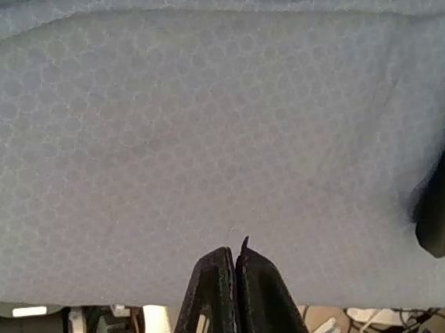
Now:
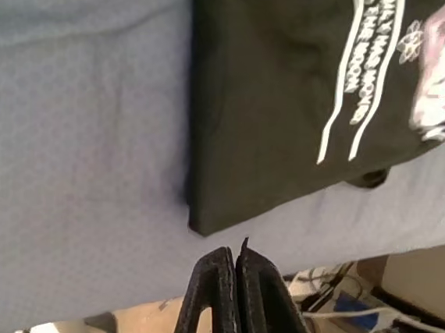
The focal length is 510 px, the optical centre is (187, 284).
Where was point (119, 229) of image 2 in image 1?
[336, 226]
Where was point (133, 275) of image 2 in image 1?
[326, 276]
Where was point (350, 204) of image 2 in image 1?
out of view
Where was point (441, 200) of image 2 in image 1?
out of view
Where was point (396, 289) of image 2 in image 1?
out of view
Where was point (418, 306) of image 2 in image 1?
out of view
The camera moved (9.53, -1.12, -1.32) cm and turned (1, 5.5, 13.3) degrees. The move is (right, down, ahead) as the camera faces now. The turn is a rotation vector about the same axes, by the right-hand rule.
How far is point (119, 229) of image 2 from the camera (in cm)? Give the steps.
In image 1: (336, 226)
Lens distortion: small
With the camera's turn undone = (336, 226) rotated by (-1, -5.5, -13.3) degrees = (269, 210)
Disparity in x = 269 - 119 = 150 px
Pixels from centre = 269 - 187 = 82 px
Depth = (focal length * move right - pixels from centre * move ahead) / disparity = (510 * 9.53 - 82 * (-1.32)) / 150 = (4860.3 - (-108.24)) / 150 = 4968.54 / 150 = 33.1 cm
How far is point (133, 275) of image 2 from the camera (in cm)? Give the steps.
In image 1: (326, 276)
Lens distortion: small
With the camera's turn undone = (326, 276) rotated by (-1, -5.5, -13.3) degrees = (271, 259)
Disparity in x = 271 - 133 = 138 px
Pixels from centre = 271 - 187 = 84 px
Depth = (focal length * move right - pixels from centre * move ahead) / disparity = (510 * 9.53 - 84 * (-1.32)) / 138 = (4860.3 - (-110.88)) / 138 = 4971.18 / 138 = 36.0 cm
